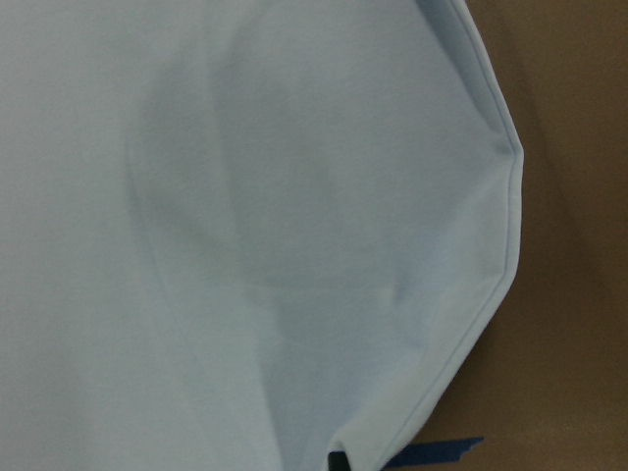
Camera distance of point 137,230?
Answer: 24.3 cm.
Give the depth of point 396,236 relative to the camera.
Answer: 21.9 cm.
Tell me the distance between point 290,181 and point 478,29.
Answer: 11.6 cm.
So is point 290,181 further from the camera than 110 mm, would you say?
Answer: Yep.
